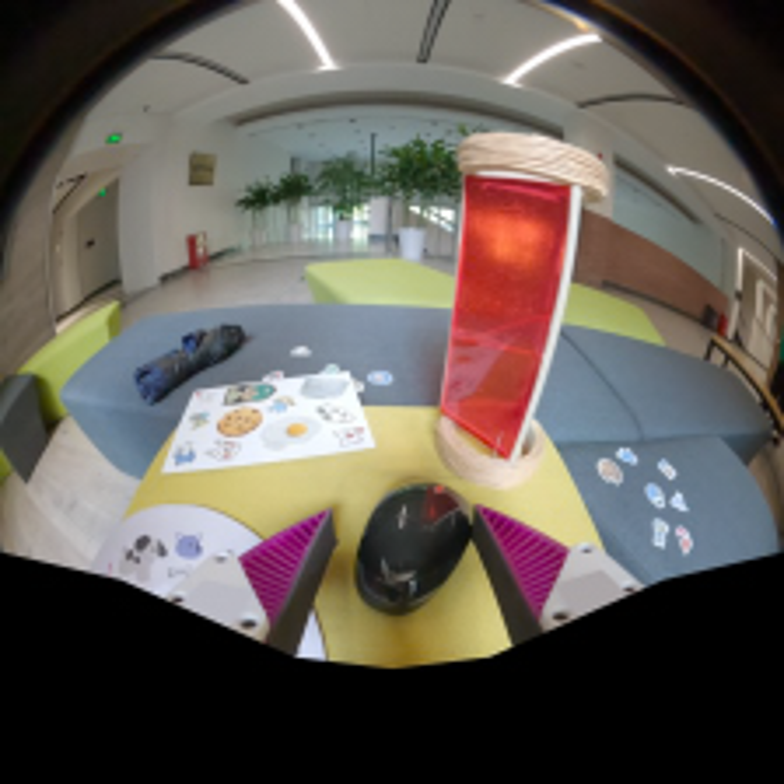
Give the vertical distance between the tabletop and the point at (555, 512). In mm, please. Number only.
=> 0
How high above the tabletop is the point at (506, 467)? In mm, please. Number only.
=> 25
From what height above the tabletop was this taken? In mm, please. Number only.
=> 197
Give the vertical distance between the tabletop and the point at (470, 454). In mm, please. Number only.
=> 24
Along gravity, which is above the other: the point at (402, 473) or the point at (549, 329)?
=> point at (549, 329)
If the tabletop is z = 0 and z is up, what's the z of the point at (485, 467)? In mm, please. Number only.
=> 21
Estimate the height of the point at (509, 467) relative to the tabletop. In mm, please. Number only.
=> 25
